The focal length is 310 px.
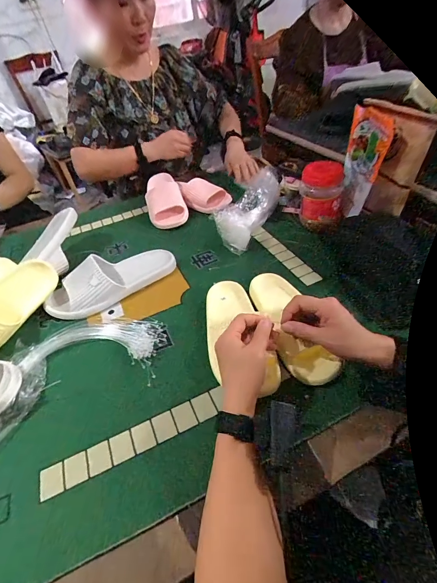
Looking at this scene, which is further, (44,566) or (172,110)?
(172,110)

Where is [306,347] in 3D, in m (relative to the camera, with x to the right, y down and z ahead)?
(0.131, 0.084, 0.456)

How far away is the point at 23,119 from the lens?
7.493 feet

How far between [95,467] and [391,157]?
729mm

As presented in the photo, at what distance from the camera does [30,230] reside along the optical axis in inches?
36.72

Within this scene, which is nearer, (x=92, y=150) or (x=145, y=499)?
(x=145, y=499)

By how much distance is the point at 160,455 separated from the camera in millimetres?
407

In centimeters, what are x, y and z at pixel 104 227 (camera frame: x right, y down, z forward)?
(-32.2, -18.1, 86.7)

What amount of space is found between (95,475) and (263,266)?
1.550ft

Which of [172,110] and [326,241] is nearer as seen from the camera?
[326,241]

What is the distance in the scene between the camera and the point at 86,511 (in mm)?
371

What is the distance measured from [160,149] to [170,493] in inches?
35.73

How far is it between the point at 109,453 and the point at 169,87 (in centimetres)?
104.6

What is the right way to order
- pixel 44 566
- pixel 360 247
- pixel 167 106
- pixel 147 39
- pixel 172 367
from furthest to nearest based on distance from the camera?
pixel 167 106, pixel 147 39, pixel 360 247, pixel 172 367, pixel 44 566

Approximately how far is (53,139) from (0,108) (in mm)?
357

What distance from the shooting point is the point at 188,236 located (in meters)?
0.780

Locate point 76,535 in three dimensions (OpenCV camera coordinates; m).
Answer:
(-0.165, 0.283, 0.355)

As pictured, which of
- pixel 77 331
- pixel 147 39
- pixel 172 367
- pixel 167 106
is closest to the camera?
pixel 172 367

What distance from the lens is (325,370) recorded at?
0.456 metres

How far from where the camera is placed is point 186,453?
0.404 m

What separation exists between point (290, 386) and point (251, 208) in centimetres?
45.7

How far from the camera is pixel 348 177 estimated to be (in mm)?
717

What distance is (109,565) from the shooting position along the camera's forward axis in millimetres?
333
